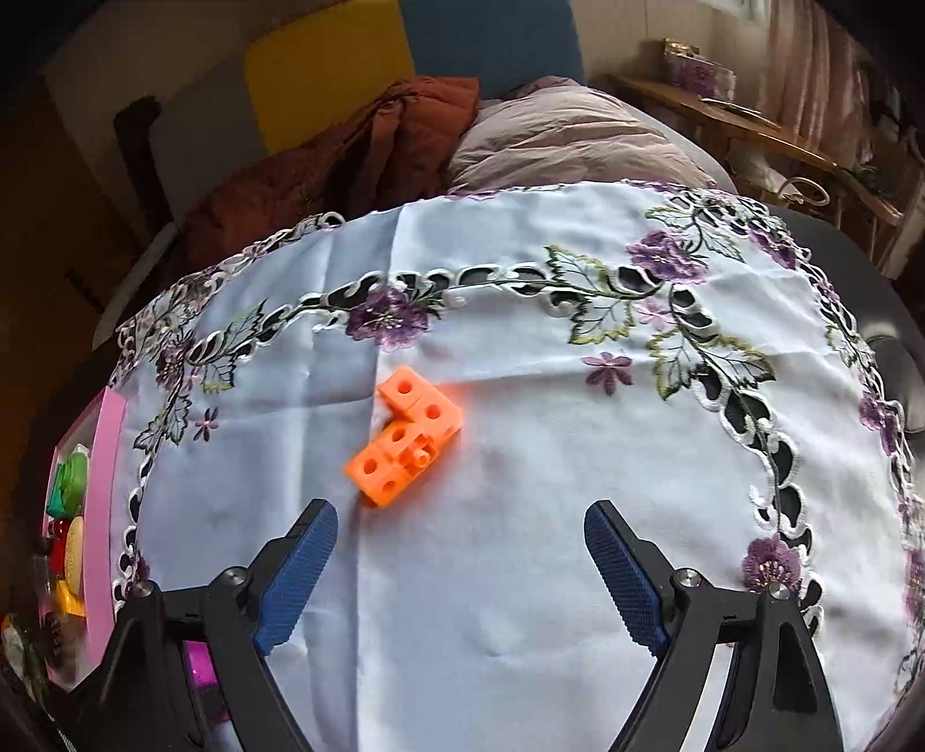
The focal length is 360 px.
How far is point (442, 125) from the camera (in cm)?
41.2
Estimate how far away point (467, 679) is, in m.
0.120
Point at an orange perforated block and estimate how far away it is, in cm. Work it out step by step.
Position in the image: (425, 421)
Opposite edges: (356, 482), (436, 388)
Size in pixels = sqrt((436 - 356)**2 + (482 - 388)**2) = 123 px
Real size ~ 5.9 cm
Distance from the camera = focal length * real size / size in pixels = 360 * 5.9 / 123 = 17.3 cm
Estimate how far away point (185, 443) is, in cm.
20.4
